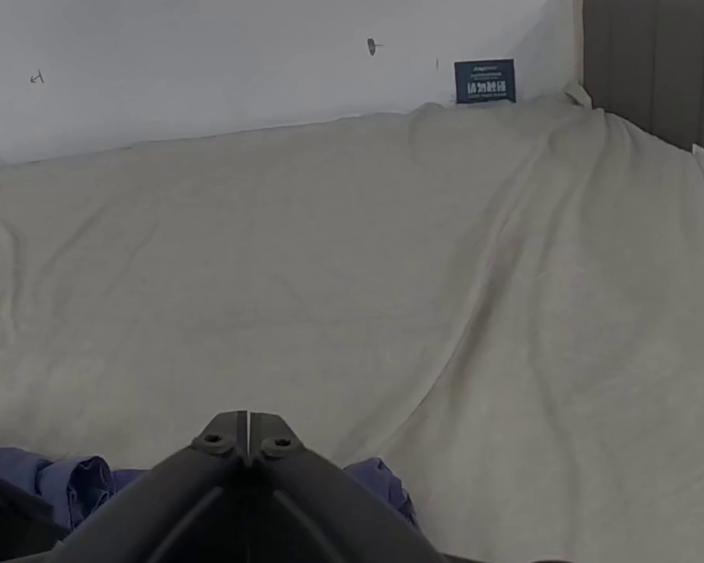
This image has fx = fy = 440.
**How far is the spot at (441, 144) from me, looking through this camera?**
Around 805 millimeters

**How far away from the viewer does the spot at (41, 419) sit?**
Around 304 millimeters

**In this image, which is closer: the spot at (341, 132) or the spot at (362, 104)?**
The spot at (341, 132)

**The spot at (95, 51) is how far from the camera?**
Around 961 millimeters

